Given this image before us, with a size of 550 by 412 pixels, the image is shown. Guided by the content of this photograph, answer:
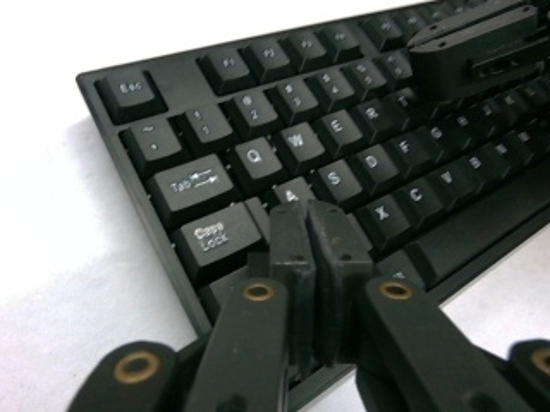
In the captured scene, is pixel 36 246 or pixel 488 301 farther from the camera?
pixel 488 301

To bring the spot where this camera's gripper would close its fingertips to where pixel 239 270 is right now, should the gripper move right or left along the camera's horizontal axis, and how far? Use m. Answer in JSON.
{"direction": "left", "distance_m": 0.020}

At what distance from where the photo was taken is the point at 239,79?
0.463ft

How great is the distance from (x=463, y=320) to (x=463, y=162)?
0.211 feet

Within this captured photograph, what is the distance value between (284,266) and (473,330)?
11.0 cm

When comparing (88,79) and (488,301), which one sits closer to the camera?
(88,79)

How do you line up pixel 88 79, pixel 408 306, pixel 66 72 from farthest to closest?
pixel 66 72
pixel 88 79
pixel 408 306

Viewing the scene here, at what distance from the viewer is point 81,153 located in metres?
0.14

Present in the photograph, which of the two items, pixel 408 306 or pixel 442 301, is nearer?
pixel 408 306

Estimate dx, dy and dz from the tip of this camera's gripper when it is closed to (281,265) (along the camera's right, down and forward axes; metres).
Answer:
(-0.008, 0.004, -0.039)

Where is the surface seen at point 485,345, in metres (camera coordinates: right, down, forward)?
(0.081, 0.054, 0.144)

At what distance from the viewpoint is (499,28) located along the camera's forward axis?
126 mm

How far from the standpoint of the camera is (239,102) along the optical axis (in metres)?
0.14

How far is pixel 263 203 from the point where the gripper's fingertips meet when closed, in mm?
21

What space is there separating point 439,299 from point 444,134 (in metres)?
0.07

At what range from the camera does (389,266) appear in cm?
12.6

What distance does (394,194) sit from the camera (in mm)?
139

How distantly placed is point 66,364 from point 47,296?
2.1 centimetres

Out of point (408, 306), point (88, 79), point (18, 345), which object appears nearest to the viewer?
point (408, 306)

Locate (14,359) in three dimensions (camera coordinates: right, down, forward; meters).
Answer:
(-0.073, 0.043, 0.103)

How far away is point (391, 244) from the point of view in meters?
0.13

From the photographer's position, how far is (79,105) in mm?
143

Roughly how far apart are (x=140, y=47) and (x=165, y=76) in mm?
40

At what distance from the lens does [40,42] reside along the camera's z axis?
0.496ft

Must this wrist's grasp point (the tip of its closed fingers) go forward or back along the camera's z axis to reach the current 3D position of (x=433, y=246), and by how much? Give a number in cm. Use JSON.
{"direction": "forward", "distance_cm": 2.2}

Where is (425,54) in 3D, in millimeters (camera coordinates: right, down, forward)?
(55, -56, 136)

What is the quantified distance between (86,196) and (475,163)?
153 mm
